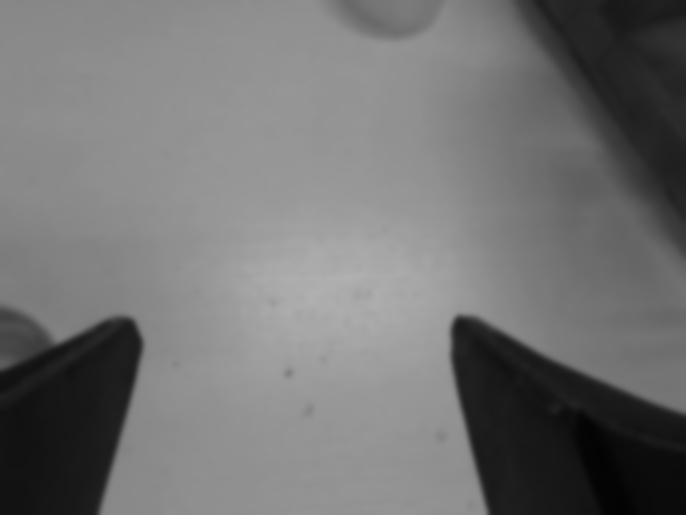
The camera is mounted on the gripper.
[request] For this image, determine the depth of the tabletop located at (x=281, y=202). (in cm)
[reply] about 39.4 cm
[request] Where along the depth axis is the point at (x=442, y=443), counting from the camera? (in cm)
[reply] about 36.6 cm
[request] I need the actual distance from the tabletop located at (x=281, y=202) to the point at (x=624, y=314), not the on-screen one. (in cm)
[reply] about 27.5 cm
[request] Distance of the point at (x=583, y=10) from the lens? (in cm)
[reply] about 47.7 cm
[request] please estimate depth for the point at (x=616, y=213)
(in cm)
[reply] about 47.0 cm
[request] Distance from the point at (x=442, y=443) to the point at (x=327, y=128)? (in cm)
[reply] about 23.8 cm
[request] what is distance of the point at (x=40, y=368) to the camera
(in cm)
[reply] about 10.1 cm
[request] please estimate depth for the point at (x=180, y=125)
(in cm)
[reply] about 39.3 cm
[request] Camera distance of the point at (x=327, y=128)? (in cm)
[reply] about 42.5 cm
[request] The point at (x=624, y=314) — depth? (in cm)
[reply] about 43.8 cm
